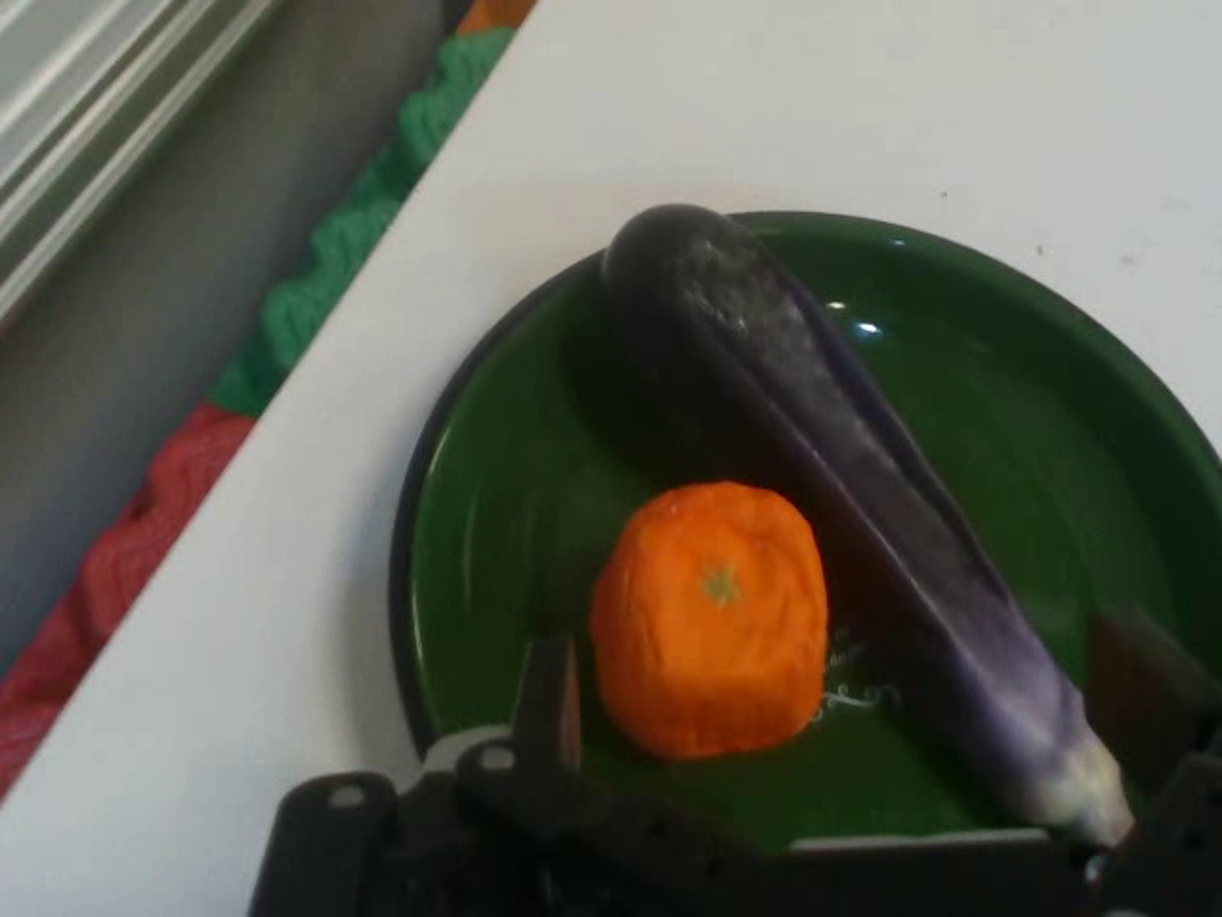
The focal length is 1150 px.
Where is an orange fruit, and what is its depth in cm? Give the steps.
Pixel: (711, 616)
Edge pixels: (690, 486), (728, 755)
Size in the image = sqrt((728 - 690)^2 + (755 - 486)^2) = 272 px
Physical size: about 6.4 cm
Depth = focal length * physical size / size in the image = 1150 * 6.4 / 272 = 27.1 cm
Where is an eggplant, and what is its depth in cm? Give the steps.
Pixel: (860, 469)
Edge pixels: (636, 219), (1061, 826)
Size in the image = sqrt((1061 - 636)^2 + (826 - 219)^2) = 741 px
Physical size: about 18.2 cm
Depth = focal length * physical size / size in the image = 1150 * 18.2 / 741 = 28.2 cm
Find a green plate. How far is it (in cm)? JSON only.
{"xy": [480, 516], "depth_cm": 30.0}
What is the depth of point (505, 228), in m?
0.367
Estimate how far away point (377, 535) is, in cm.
31.0
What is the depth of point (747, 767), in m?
0.287
